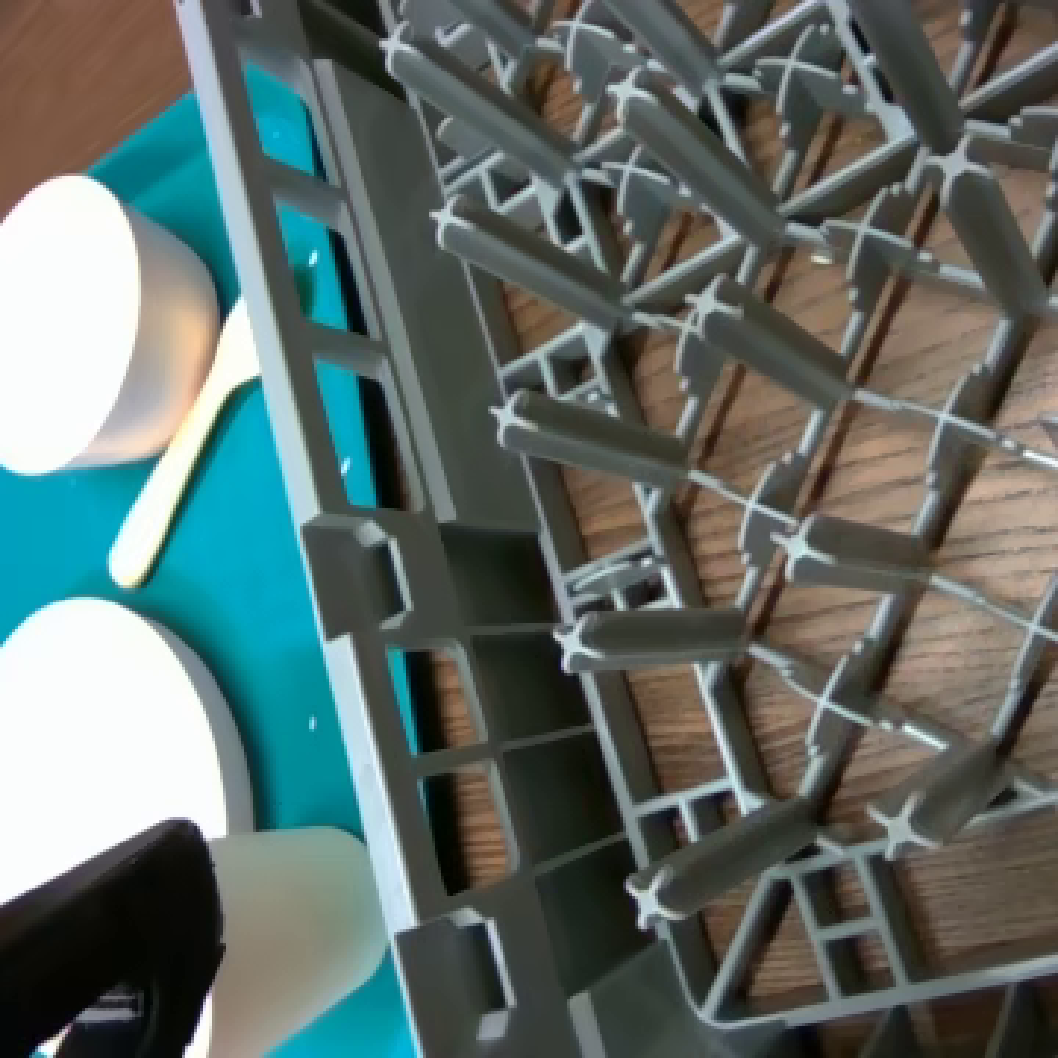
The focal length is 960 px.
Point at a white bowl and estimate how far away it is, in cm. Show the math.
Location: (92, 318)
Endpoints: (16, 473), (143, 218)
Size in the image = √((143 − 16)² + (473 − 218)²) = 285 px
True size ≈ 11.4 cm
Distance = focal length × true size / size in the image = 960 × 11.4 / 285 = 38.4 cm
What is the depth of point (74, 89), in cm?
47.1
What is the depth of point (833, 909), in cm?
25.3
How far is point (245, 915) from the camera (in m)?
0.276
